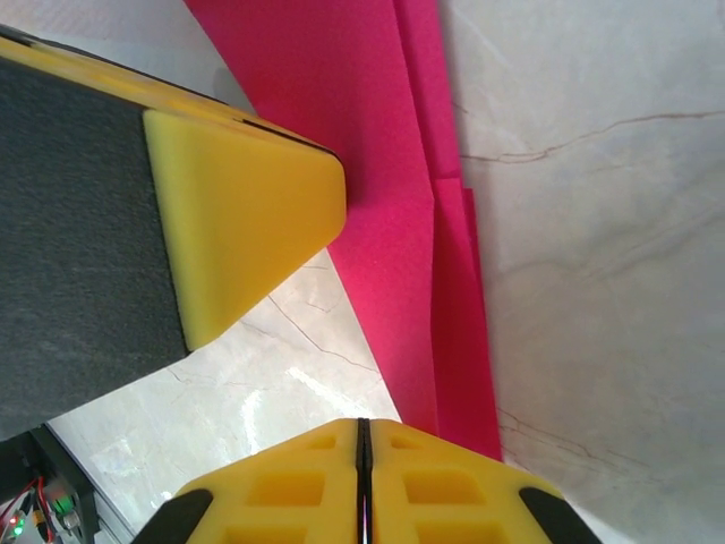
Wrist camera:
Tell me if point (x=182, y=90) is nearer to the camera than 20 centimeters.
yes

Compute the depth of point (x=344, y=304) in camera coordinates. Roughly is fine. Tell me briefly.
Close to 11 centimeters.

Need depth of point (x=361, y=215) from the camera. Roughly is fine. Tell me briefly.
Somewhere near 10 centimeters.

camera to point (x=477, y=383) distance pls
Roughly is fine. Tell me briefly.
It's roughly 9 centimeters from the lens.

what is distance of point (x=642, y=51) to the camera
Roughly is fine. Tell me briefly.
I'd say 6 centimeters.

